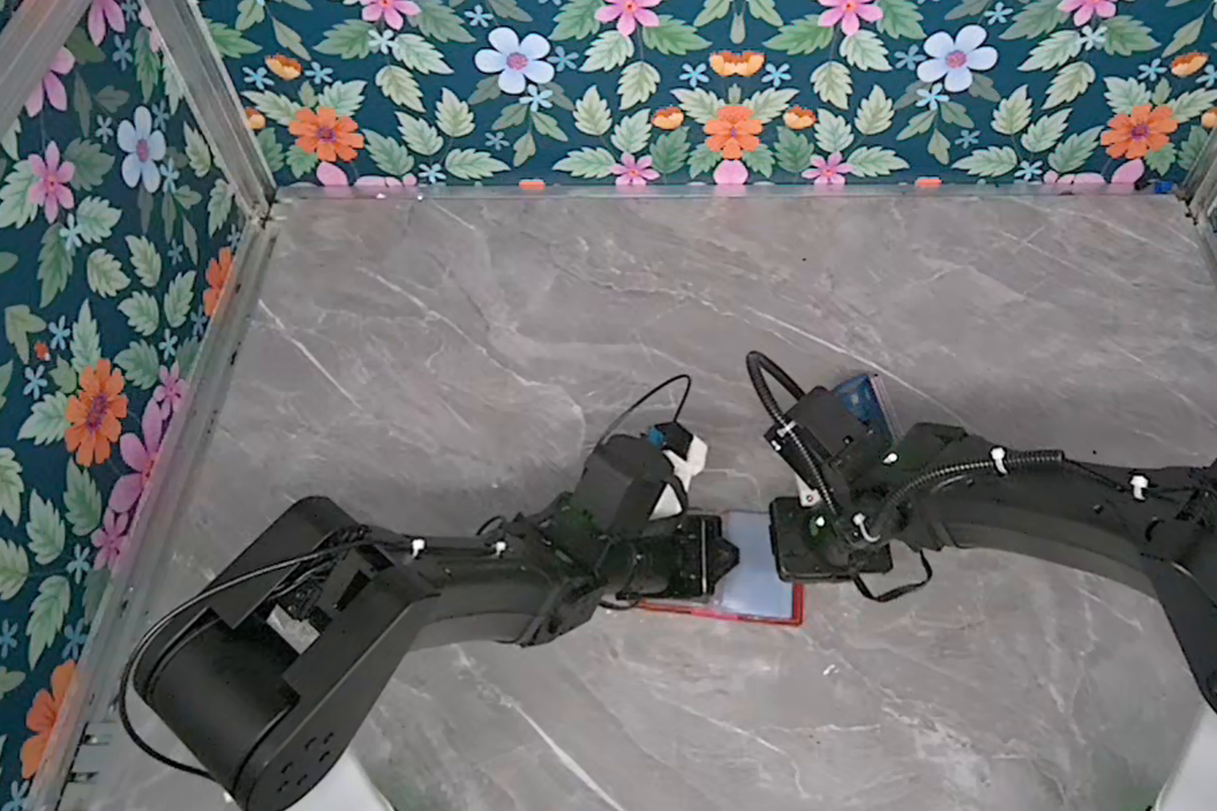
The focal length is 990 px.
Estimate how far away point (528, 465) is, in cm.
99.4
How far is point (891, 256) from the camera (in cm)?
117.4
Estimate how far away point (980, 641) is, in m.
0.882
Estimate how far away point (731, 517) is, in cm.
94.1
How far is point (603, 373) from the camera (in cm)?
106.6
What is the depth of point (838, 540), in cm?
77.9
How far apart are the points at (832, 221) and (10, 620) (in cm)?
91.3
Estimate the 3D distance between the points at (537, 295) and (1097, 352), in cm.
63.0
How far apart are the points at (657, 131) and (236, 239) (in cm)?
54.8
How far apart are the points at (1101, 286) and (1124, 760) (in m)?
0.520
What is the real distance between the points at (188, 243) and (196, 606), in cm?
75.5
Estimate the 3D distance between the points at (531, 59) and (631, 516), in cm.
59.5
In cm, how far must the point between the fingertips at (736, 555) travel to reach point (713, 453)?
12.8
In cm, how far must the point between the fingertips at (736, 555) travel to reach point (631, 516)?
21.6
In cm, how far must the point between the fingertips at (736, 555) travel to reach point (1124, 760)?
36.2
